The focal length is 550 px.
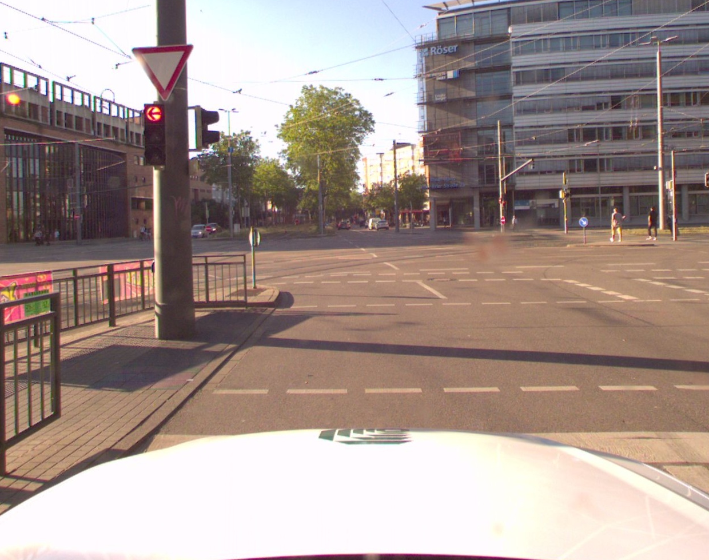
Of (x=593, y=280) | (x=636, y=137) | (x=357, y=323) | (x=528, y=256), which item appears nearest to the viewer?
(x=357, y=323)

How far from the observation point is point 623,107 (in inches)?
2238

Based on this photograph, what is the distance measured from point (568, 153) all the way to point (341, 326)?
56285 mm

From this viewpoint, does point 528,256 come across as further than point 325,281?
Yes

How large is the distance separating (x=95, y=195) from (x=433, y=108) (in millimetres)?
44417

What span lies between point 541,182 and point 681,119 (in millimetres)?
15357

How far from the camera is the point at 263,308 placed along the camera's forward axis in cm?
1015

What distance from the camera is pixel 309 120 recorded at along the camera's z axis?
210 ft

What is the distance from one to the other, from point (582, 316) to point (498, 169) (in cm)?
6469

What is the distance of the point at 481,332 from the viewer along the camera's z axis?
760 cm

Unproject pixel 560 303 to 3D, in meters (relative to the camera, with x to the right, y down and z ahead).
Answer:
(3.71, 0.39, 10.07)

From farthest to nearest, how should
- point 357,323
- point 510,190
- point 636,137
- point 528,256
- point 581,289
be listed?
point 510,190 → point 636,137 → point 528,256 → point 581,289 → point 357,323

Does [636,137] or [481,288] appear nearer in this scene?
[481,288]

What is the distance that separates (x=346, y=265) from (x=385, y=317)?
10811 mm

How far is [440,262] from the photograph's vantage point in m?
19.3

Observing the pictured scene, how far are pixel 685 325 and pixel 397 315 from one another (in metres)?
4.14

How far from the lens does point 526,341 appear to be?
7.03 metres

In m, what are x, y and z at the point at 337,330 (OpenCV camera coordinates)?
(-0.24, 0.69, 8.03)

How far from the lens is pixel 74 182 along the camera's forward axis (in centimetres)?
6758

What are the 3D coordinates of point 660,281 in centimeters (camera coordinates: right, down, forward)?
(717, 0, 1305)

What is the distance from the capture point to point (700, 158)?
2216 inches

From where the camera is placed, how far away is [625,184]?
57395mm

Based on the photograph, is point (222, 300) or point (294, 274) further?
point (294, 274)
